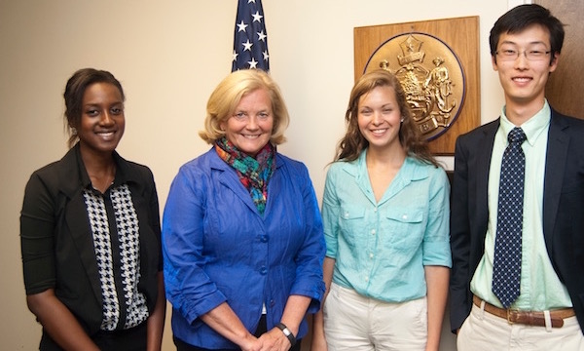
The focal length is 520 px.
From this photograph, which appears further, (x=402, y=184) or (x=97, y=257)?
(x=402, y=184)

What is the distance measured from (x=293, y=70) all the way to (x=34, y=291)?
5.34 ft

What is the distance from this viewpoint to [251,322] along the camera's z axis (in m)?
1.75

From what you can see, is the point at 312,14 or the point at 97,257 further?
the point at 312,14

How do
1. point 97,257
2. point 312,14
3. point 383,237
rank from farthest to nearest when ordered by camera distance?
point 312,14 → point 383,237 → point 97,257

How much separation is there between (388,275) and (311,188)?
43cm

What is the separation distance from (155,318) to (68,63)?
6.85 feet

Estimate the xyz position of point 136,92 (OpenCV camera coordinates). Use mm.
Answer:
(-912, -489, 3072)

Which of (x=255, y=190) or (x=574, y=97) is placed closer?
(x=255, y=190)

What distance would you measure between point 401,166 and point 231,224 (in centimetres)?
75

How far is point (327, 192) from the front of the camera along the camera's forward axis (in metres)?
2.16

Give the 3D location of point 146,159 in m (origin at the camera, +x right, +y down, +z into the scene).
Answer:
(-0.86, -0.09, 3.09)

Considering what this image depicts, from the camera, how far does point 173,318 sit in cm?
183

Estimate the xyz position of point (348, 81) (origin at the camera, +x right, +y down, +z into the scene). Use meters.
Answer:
(0.28, -0.46, 2.57)

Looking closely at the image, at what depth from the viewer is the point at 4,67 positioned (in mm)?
3439

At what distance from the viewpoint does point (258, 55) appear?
8.20ft

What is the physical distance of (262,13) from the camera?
255cm

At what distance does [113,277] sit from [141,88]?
1637 mm

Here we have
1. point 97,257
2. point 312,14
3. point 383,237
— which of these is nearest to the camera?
point 97,257

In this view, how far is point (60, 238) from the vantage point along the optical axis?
161 cm

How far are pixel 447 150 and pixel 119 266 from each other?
58.8 inches

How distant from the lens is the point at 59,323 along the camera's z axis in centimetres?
160

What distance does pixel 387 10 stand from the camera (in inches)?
96.9
